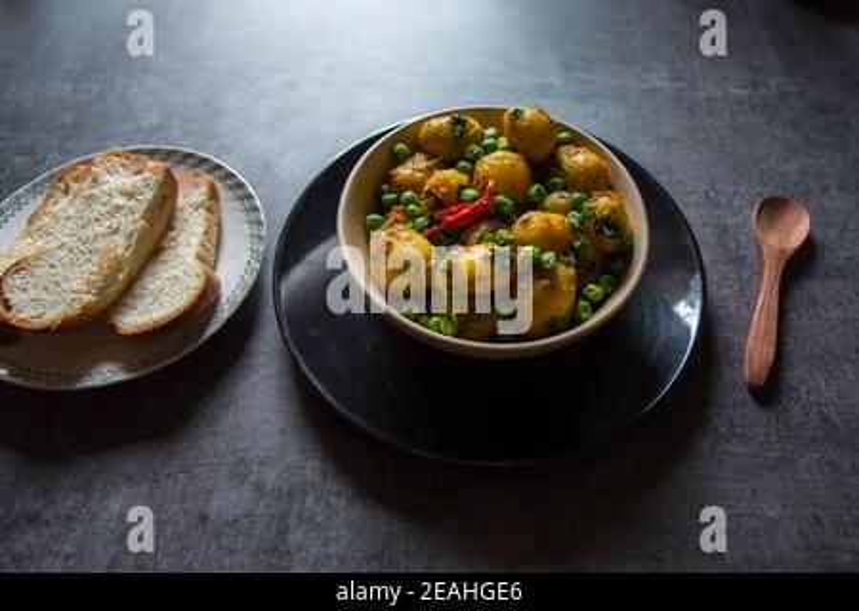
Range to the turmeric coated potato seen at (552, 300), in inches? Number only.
18.3
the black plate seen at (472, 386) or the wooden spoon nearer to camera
black plate
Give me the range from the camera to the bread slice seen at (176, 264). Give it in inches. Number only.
22.1
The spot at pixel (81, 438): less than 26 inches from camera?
yes
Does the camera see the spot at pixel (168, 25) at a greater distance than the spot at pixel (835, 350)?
yes
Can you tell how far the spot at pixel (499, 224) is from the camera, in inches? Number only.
19.7
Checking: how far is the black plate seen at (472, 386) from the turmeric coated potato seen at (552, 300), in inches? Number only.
2.7
